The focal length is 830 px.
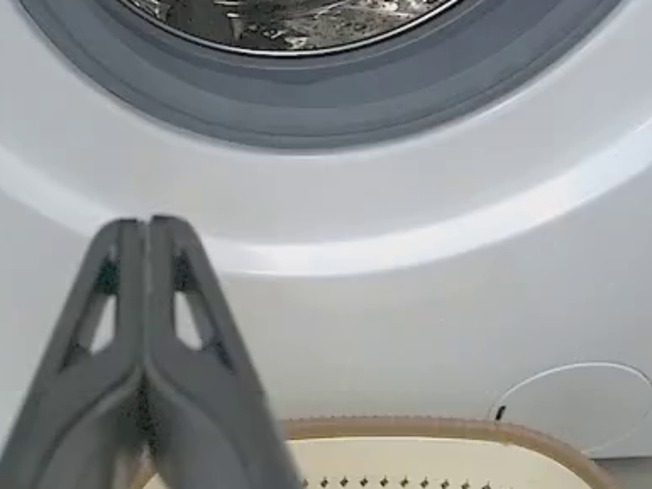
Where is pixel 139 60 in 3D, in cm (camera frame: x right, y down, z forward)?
(-9.8, -9.6, 41.7)

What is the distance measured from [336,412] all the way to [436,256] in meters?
0.151

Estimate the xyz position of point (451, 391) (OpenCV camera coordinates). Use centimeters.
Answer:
(8.0, 10.0, 59.3)

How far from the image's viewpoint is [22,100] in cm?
41.8

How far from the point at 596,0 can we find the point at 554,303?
19.4cm

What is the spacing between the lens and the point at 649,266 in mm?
536

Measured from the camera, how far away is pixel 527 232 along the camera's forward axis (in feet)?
1.647

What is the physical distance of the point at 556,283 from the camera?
534 millimetres

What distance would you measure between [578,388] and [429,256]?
176 mm

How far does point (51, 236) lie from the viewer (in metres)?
0.456

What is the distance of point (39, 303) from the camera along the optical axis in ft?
1.603

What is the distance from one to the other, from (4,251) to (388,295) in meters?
0.233

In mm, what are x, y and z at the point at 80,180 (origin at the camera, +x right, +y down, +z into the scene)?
(-141, -36, 455)

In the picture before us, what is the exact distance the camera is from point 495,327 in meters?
0.555

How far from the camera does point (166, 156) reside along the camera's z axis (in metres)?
0.455

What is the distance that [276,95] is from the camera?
0.455 meters

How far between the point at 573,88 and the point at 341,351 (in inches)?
8.42
